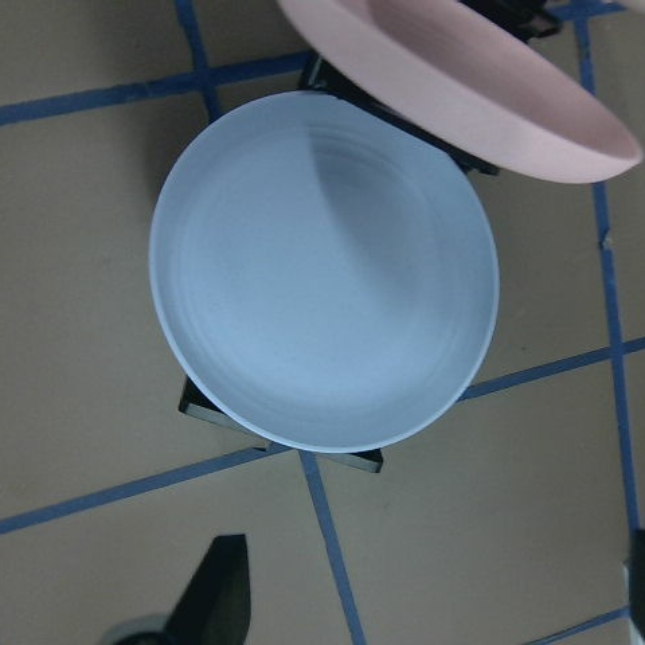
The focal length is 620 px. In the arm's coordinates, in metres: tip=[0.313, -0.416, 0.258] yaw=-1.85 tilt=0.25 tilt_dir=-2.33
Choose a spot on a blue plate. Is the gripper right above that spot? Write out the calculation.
Blue plate: at (324, 289)
Spot straight below the gripper: (324, 338)
Offset right in the picture ≈ 0.002 m
Offset up in the picture ≈ 0.029 m
Picture right, in the arm's axes = (cos(yaw), sin(yaw)) = (cos(-1.85), sin(-1.85)) = (-0.276, -0.961)
Picture up, in the arm's axes = (-sin(yaw), cos(yaw)) = (0.961, -0.276)
Move = offset right * picture right + offset up * picture up = 0.002 * (-0.276, -0.961) + 0.029 * (0.961, -0.276) = (0.027, -0.010) m
Target = tip + move = (0.313, -0.416) + (0.027, -0.010) = (0.340, -0.426) m
Distance to move = sqrt(0.027^2 + (-0.010)^2) = 0.029 m
Lined up (within 0.02 m)? 0.029 >= 0.02, so no
